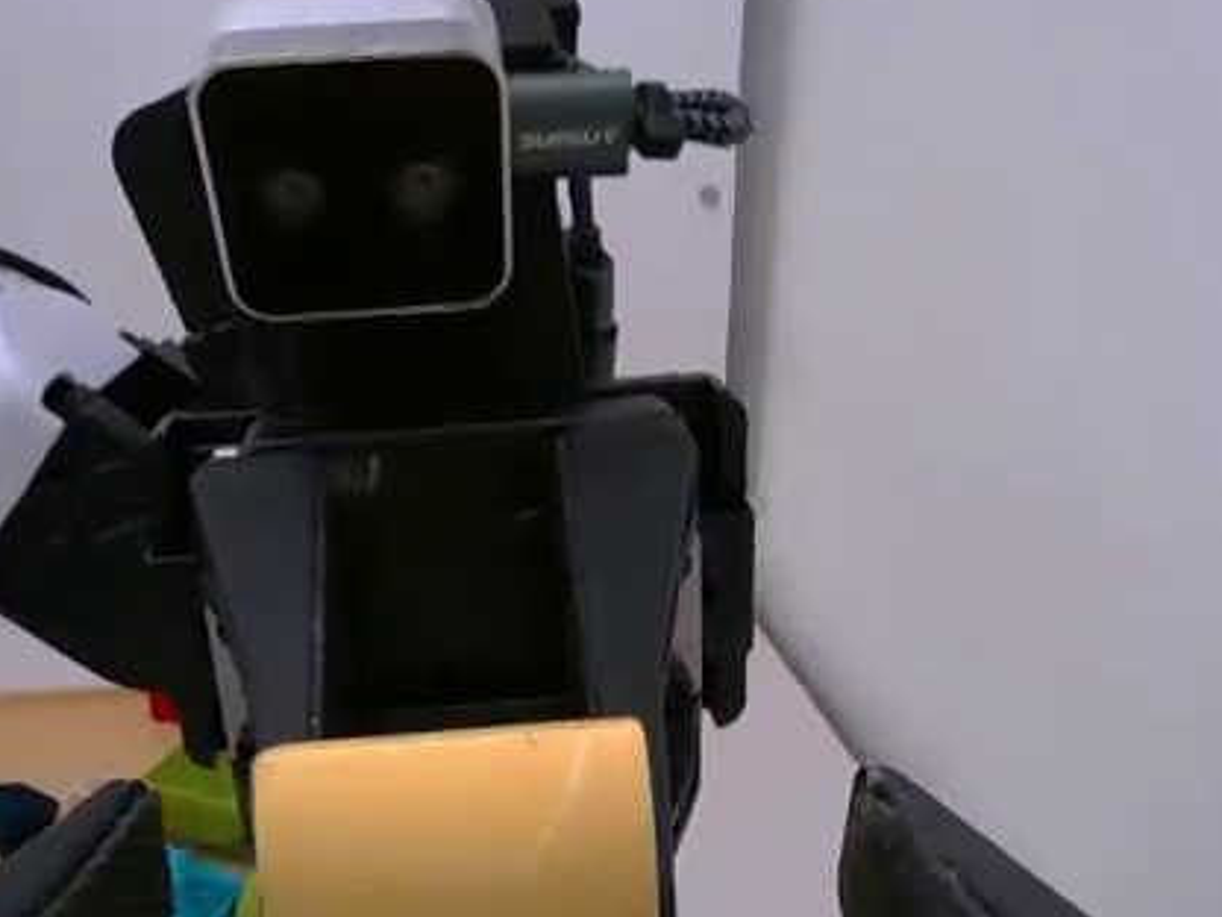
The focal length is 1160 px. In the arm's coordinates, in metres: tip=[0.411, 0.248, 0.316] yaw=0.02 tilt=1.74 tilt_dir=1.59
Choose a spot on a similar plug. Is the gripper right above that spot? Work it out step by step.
Similar plug: at (571, 121)
Spot straight below the gripper: (502, 855)
Offset right in the image ≈ 0.010 m
Offset up in the image ≈ 0.092 m
Image right, in the arm's axes = (cos(yaw), sin(yaw)) = (cos(0.02), sin(0.02)) = (1.000, 0.020)
Image up, in the arm's axes = (-sin(yaw), cos(yaw)) = (-0.020, 1.000)
Move = offset right * image right + offset up * image up = 0.010 * (1.000, 0.020) + 0.092 * (-0.020, 1.000) = (0.008, 0.092) m
New position = tip + move = (0.411, 0.248) + (0.008, 0.092) = (0.419, 0.340) m
Length of the move = sqrt(0.008^2 + 0.092^2) = 0.092 m
Lined up (within 0.02 m)? 0.092 >= 0.02, so no
